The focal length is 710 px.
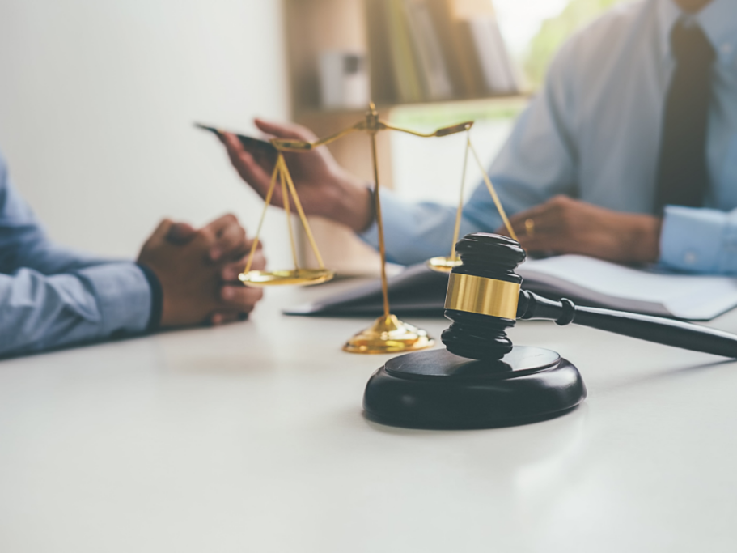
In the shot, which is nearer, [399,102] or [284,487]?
[284,487]

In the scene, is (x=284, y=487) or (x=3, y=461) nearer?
(x=284, y=487)

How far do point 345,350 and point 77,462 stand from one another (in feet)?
1.28

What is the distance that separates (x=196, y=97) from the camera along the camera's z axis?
2.42 m

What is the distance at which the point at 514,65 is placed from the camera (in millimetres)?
2359

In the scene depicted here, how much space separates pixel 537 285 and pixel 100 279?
635mm

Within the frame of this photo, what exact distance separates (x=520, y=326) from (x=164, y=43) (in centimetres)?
177

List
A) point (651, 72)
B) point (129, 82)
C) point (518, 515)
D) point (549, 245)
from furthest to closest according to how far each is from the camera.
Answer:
point (129, 82) → point (651, 72) → point (549, 245) → point (518, 515)

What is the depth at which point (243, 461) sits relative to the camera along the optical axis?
19.4 inches

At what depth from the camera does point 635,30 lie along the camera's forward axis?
1.89 meters

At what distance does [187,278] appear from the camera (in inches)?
44.5

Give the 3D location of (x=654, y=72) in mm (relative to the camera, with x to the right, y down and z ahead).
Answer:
(746, -532, 1830)

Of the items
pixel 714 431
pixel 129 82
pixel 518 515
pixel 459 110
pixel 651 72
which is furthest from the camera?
pixel 459 110

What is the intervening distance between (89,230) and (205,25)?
0.86 m

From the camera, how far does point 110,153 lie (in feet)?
7.00

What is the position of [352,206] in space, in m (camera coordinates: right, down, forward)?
(-0.03, -0.14, 1.43)

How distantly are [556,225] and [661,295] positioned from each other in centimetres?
44

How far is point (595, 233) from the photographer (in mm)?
1423

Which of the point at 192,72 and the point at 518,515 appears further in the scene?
the point at 192,72

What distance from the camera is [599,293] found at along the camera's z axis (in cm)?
96

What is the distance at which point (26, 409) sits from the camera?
0.68 meters

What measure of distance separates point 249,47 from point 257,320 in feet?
5.53

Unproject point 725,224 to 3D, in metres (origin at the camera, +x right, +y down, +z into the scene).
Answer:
(0.68, -0.10, 1.34)
